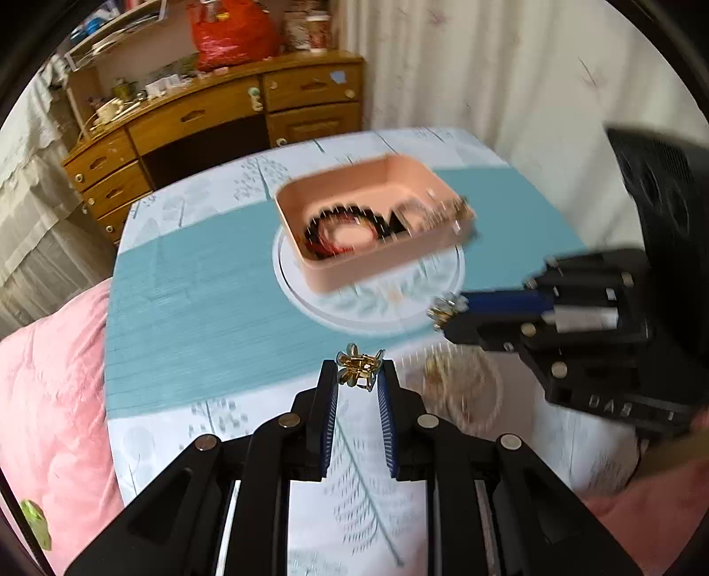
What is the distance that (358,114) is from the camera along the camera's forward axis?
842 millimetres

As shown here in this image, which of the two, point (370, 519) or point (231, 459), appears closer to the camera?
point (231, 459)

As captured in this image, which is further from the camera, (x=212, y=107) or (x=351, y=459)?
(x=212, y=107)

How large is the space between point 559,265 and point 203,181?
1.472 ft

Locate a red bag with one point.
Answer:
(234, 33)

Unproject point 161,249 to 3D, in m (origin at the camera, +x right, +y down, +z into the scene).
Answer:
(-0.243, -0.065, 0.280)

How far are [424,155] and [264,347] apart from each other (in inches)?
14.64

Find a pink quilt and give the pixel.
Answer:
(48, 380)

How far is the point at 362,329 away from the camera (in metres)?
0.23

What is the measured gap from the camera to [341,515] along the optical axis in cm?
15.7

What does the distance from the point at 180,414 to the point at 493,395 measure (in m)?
0.27

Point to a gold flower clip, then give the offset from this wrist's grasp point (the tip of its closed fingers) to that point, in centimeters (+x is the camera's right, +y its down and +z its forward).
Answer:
(360, 365), offset (0.4, -0.5, -0.7)

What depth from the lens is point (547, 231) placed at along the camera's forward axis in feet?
1.02

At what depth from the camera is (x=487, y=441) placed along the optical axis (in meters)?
0.07

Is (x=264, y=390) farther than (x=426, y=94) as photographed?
No

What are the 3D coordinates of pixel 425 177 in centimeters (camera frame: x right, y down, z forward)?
(8.5, -14.4, 28.9)

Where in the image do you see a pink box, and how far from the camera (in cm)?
[377,270], 25.3 cm

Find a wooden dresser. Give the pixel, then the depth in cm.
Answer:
[199, 119], 64.7 cm

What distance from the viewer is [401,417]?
0.277 feet

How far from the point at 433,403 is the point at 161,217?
0.41m

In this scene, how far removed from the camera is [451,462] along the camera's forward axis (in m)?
0.06

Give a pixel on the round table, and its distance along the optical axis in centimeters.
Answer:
(199, 310), 24.0 centimeters

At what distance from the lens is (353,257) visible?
0.22 m
